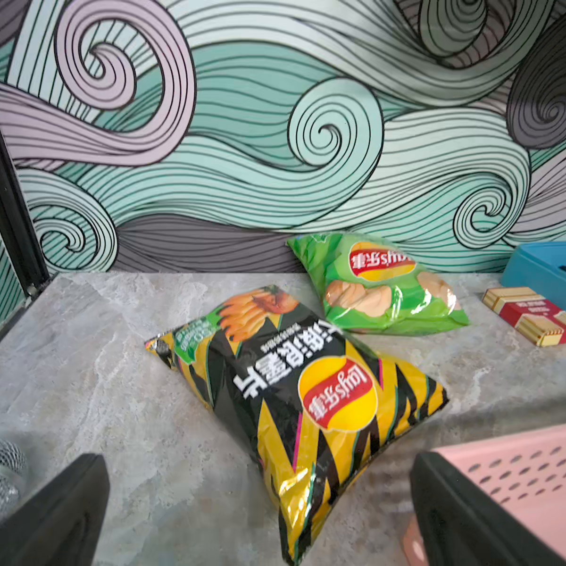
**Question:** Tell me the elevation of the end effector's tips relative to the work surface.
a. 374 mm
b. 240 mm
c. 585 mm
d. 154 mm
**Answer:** d

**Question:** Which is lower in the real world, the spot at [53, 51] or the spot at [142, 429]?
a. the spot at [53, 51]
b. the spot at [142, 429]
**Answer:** b

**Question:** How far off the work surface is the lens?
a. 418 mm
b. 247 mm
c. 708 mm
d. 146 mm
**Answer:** b

